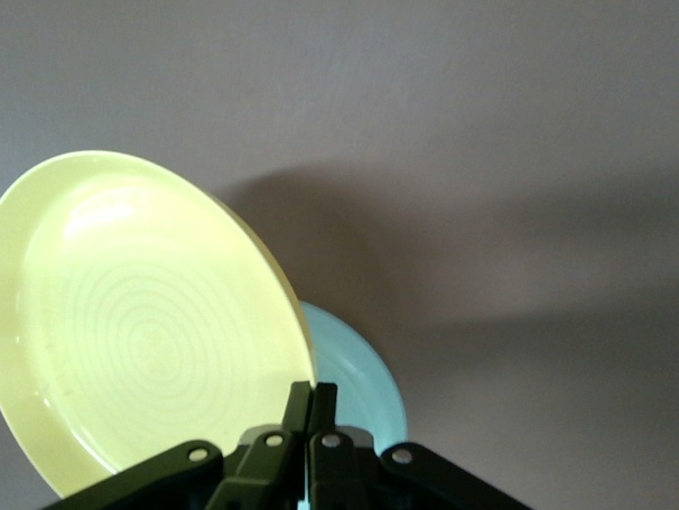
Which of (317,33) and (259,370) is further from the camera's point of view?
(317,33)

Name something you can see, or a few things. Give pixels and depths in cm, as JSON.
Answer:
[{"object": "yellow plate", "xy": [141, 318], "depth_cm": 19.4}]

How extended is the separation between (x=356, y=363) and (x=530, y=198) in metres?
0.138

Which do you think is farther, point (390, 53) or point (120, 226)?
point (390, 53)

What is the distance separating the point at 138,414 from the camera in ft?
0.683

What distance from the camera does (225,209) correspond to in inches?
5.84

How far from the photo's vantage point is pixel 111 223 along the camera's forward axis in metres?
0.183

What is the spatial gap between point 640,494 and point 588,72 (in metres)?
0.233

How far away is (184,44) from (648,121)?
256mm

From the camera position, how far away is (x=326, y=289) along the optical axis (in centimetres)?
27.2

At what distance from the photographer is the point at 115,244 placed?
0.611 feet

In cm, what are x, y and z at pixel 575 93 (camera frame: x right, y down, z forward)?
(11.4, -7.8, 20.7)

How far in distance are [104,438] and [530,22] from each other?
0.955 ft

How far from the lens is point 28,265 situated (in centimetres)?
20.1

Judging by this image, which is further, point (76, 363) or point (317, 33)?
point (317, 33)

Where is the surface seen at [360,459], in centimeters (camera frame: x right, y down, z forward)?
(0.6, 5.5, 11.7)

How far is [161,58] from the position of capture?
26.9cm

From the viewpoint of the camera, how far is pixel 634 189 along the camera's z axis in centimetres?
20.8
